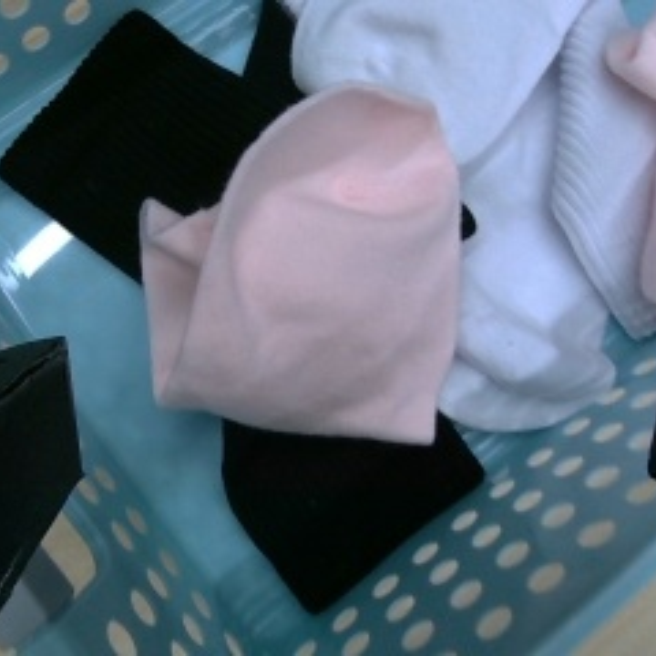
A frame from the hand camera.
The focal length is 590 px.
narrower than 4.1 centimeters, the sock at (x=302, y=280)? no
